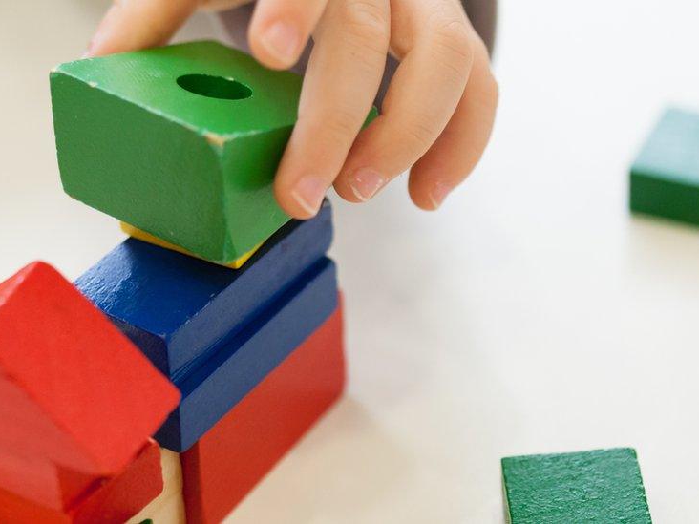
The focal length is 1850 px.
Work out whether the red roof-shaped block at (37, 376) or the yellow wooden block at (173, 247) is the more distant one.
The more distant is the yellow wooden block.
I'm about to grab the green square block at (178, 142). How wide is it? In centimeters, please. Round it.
That'd be about 3 cm.
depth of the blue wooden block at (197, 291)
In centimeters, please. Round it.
The depth is 31 cm.
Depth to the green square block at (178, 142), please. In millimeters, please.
It's about 292 mm away.
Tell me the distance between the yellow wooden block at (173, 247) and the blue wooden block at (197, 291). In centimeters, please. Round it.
They're about 1 cm apart.
